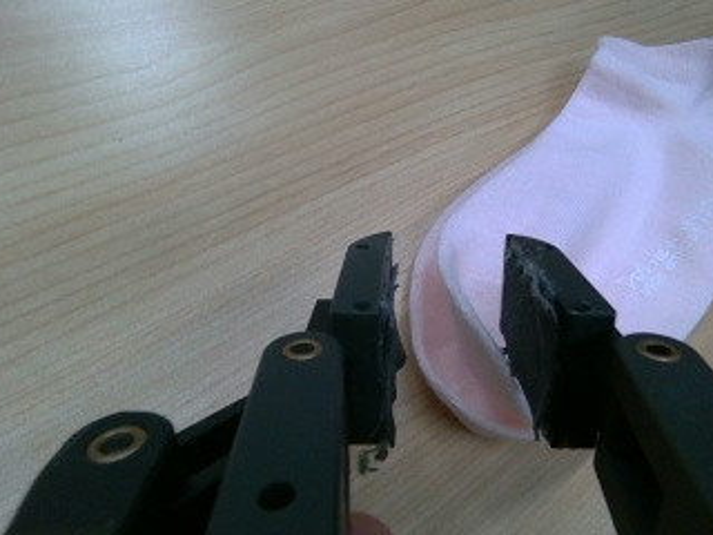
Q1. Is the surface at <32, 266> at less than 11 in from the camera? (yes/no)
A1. yes

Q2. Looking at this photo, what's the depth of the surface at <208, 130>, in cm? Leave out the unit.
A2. 15.3

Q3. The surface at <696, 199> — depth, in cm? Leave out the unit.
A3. 15.5

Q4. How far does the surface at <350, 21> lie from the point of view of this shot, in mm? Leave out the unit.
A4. 194

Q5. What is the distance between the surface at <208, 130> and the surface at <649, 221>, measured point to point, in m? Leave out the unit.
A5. 0.145

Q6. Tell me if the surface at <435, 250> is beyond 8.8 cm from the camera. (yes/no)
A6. yes

